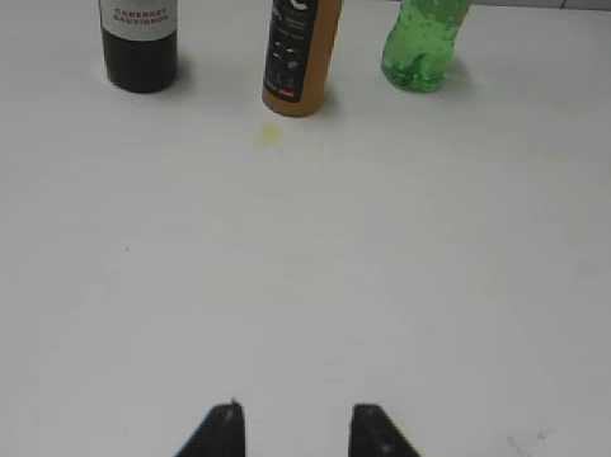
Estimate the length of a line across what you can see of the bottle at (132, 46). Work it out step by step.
Physical span ≈ 5.7 cm
Edge pixels: (103, 46), (175, 46)
Span in the image = 175 - 103 = 72 px
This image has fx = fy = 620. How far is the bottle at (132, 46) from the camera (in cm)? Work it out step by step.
Depth = focal length · physical span / span in the image = 620 · 5.7 / 72 = 49.1 cm
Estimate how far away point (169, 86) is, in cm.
53.7
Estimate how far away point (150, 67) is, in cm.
50.5
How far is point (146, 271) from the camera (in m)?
0.413
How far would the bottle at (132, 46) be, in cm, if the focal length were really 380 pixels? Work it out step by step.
Depth = focal length · physical span / span in the image = 380 · 5.7 / 72 = 30.1 cm
